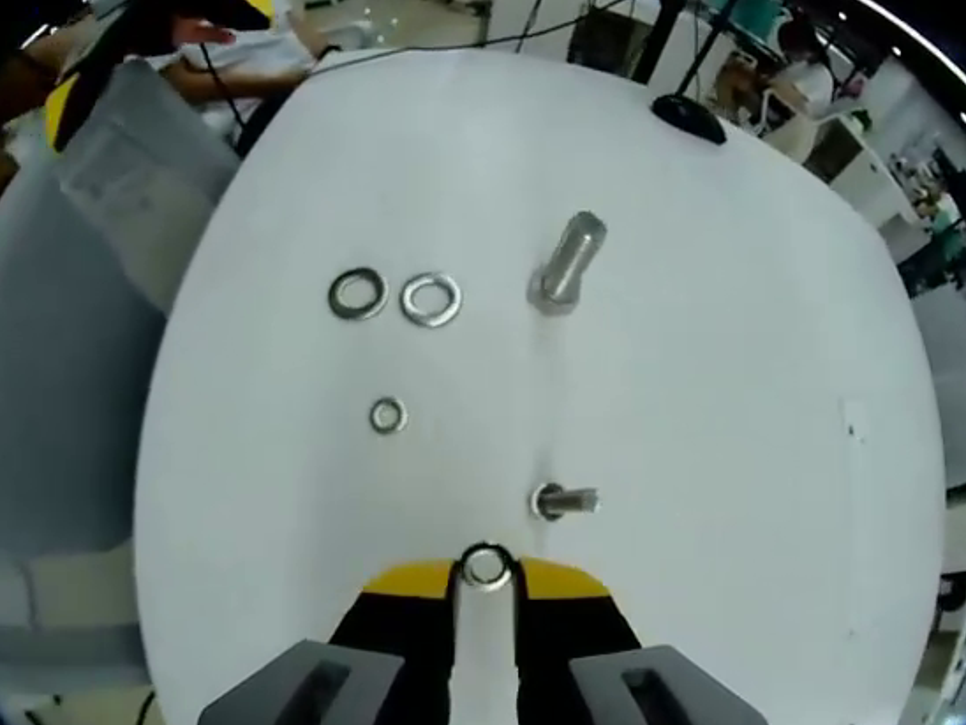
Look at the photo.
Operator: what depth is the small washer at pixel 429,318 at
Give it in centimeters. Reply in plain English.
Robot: Close to 20.5 cm.
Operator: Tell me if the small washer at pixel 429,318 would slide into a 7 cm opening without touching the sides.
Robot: Yes
